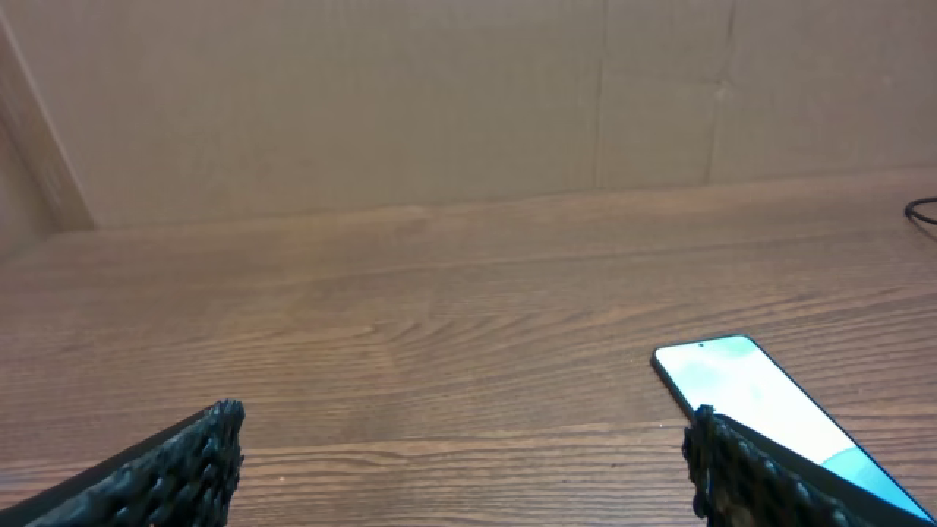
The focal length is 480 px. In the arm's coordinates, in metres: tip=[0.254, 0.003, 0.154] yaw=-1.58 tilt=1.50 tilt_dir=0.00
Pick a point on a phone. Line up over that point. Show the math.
Phone: at (721, 372)
Going straight down, the gripper lands: below the image
Offset right in the image ≈ 0.161 m
Offset up in the image ≈ 0.176 m
Image right, in the arm's axes = (cos(yaw), sin(yaw)) = (cos(-1.58), sin(-1.58)) = (-0.009, -1.000)
Image up, in the arm's axes = (-sin(yaw), cos(yaw)) = (1.000, -0.009)
Move = offset right * image right + offset up * image up = 0.161 * (-0.009, -1.000) + 0.176 * (1.000, -0.009) = (0.175, -0.163) m
New position = tip + move = (0.254, 0.003) + (0.175, -0.163) = (0.429, -0.160) m
Length of the move = sqrt(0.175^2 + (-0.163)^2) = 0.239 m
Lined up already (within 0.02 m)? 0.239 >= 0.02, so no
